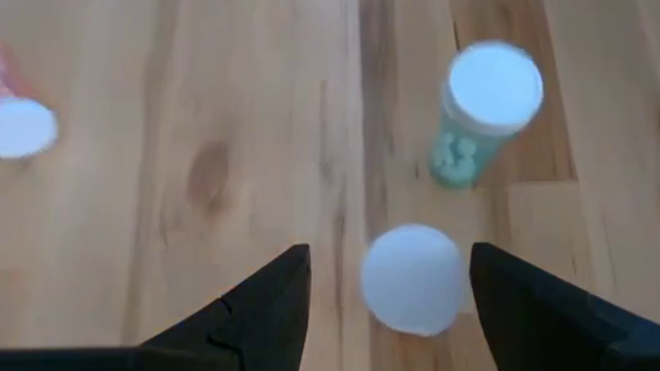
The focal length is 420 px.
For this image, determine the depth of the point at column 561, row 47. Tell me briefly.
Approximately 18.2 cm.
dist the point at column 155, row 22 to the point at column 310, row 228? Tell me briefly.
Roughly 12.8 cm in a straight line.
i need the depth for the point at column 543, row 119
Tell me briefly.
Roughly 17.3 cm from the viewpoint.
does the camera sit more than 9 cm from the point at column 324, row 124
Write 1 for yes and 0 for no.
1
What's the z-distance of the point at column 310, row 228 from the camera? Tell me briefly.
Depth: 16.8 cm.
